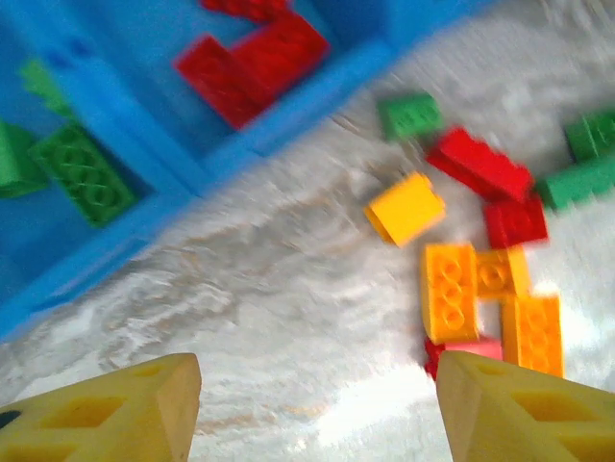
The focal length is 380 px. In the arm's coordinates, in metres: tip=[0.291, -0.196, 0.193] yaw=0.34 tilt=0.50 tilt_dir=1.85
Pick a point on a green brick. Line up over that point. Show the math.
Green brick: pixel (73, 159)
Going straight down, the gripper lands at: (308, 294)
Error right in the image ≈ -0.152 m
Error up in the image ≈ 0.091 m
Image right, in the arm's axes = (cos(yaw), sin(yaw)) = (cos(0.34), sin(0.34)) = (0.943, 0.333)
Image up, in the arm's axes = (-sin(yaw), cos(yaw)) = (-0.333, 0.943)
Move = error right × image right + error up × image up = -0.152 × (0.943, 0.333) + 0.091 × (-0.333, 0.943) = (-0.174, 0.035) m
Target = tip + move = (0.291, -0.196) + (-0.174, 0.035) = (0.117, -0.161) m
Length of the move = √((-0.174)² + 0.035²) = 0.177 m
Lined up before moving (within 0.02 m)? 0.177 ≥ 0.02, so no
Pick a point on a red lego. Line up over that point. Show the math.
Red lego: pixel (483, 168)
Going straight down, the gripper lands at: (308, 294)
Error right in the image ≈ 0.114 m
Error up in the image ≈ 0.085 m
Image right, in the arm's axes = (cos(yaw), sin(yaw)) = (cos(0.34), sin(0.34)) = (0.943, 0.333)
Image up, in the arm's axes = (-sin(yaw), cos(yaw)) = (-0.333, 0.943)
Move = error right × image right + error up × image up = 0.114 × (0.943, 0.333) + 0.085 × (-0.333, 0.943) = (0.079, 0.118) m
Target = tip + move = (0.291, -0.196) + (0.079, 0.118) = (0.370, -0.078) m
Length of the move = √(0.079² + 0.118²) = 0.142 m
Lined up before moving (within 0.02 m)? 0.142 ≥ 0.02, so no
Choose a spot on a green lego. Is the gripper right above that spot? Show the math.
Green lego: pixel (22, 177)
Going straight down, the gripper lands at: (308, 294)
Error right in the image ≈ -0.178 m
Error up in the image ≈ 0.077 m
Image right, in the arm's axes = (cos(yaw), sin(yaw)) = (cos(0.34), sin(0.34)) = (0.943, 0.333)
Image up, in the arm's axes = (-sin(yaw), cos(yaw)) = (-0.333, 0.943)
Move = error right × image right + error up × image up = -0.178 × (0.943, 0.333) + 0.077 × (-0.333, 0.943) = (-0.193, 0.013) m
Target = tip + move = (0.291, -0.196) + (-0.193, 0.013) = (0.098, -0.183) m
Length of the move = √((-0.193)² + 0.013²) = 0.193 m
Lined up (within 0.02 m)? 0.193 ≥ 0.02, so no
